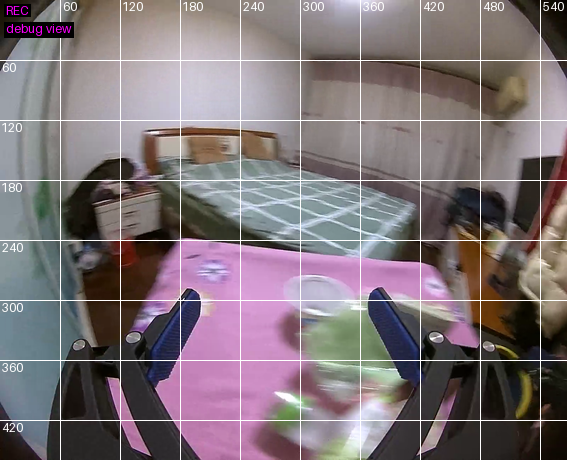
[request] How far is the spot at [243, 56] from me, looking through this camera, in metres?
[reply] Roughly 2.05 metres
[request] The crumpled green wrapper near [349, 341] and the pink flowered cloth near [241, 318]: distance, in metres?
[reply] Roughly 0.17 metres
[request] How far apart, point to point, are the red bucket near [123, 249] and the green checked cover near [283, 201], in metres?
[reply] Roughly 1.29 metres
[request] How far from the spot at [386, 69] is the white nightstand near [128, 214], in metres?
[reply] Roughly 3.64 metres
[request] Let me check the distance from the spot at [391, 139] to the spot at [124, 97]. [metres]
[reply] Roughly 3.23 metres
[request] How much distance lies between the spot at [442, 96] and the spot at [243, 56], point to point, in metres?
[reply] Roughly 2.68 metres
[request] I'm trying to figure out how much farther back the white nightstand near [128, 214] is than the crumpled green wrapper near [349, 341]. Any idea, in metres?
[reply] Roughly 1.23 metres
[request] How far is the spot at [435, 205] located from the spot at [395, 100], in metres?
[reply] Roughly 1.56 metres
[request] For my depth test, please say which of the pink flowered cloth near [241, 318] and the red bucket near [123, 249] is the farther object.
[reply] The red bucket
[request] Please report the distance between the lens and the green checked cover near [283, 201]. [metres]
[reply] Roughly 1.48 metres
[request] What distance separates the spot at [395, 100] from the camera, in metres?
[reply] Roughly 2.33 metres
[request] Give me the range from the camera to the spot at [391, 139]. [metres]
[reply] Roughly 2.56 metres
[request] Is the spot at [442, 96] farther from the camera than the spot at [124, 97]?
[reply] Yes
